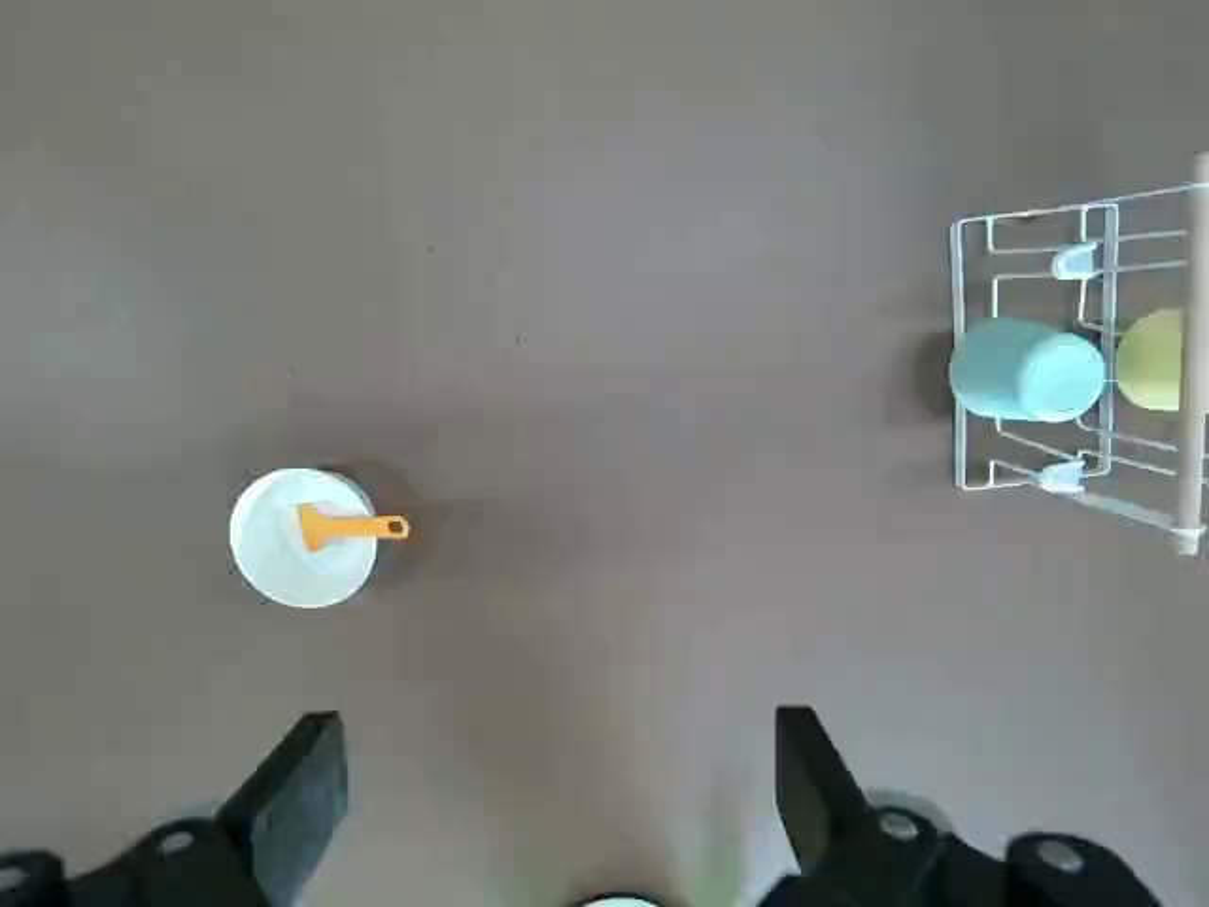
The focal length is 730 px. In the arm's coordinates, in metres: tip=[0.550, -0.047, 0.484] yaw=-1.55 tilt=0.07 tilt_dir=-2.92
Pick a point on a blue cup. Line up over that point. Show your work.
Blue cup: pixel (1017, 369)
Where the gripper would land: (591, 418)
Gap right in the picture ≈ 0.286 m
Gap up in the picture ≈ 0.049 m
Picture right, in the arm's axes = (cos(yaw), sin(yaw)) = (cos(-1.55), sin(-1.55)) = (0.021, -1.000)
Picture up, in the arm's axes = (-sin(yaw), cos(yaw)) = (1.000, 0.021)
Move = gap right × picture right + gap up × picture up = 0.286 × (0.021, -1.000) + 0.049 × (1.000, 0.021) = (0.055, -0.285) m
Goal = tip + move = (0.550, -0.047) + (0.055, -0.285) = (0.605, -0.332) m
Length of the move = √(0.055² + (-0.285)²) = 0.290 m
Lined up already (within 0.02 m)? 0.290 ≥ 0.02, so no
